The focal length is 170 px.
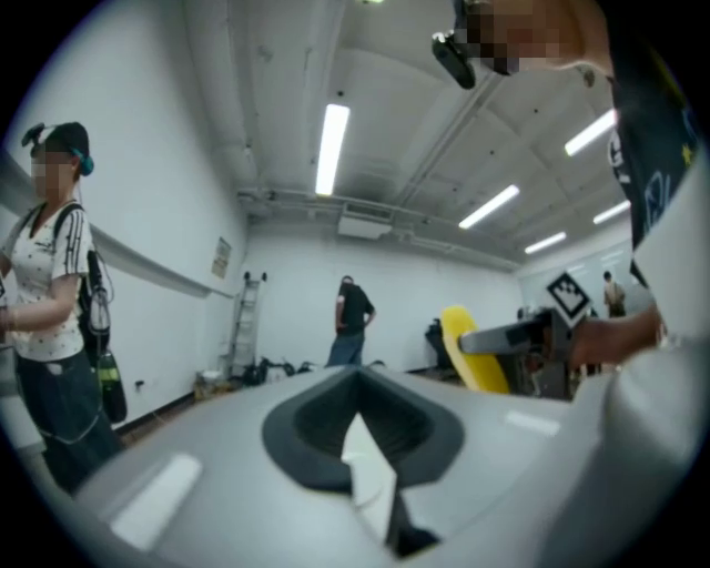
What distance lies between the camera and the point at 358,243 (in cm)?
349.8

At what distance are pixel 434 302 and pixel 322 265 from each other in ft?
8.591

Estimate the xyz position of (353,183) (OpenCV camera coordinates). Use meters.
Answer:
(-0.058, -1.793, 2.727)

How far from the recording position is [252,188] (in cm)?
213.5

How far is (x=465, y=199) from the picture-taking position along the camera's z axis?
303.6 cm

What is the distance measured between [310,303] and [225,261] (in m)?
1.583

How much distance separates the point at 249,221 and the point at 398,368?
13.787 ft

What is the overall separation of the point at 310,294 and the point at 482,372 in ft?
9.900

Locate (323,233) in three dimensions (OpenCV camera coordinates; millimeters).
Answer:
(-687, -1042, 3344)

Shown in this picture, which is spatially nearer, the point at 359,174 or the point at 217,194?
the point at 217,194

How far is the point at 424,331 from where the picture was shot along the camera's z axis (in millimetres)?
3418

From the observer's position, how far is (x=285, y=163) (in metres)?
2.110

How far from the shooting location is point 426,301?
141.62 inches

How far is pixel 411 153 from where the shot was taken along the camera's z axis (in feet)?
6.820

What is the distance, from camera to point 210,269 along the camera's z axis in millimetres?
1827

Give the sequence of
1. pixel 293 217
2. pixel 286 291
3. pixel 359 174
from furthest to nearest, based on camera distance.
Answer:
pixel 293 217
pixel 286 291
pixel 359 174

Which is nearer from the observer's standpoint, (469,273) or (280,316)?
(280,316)
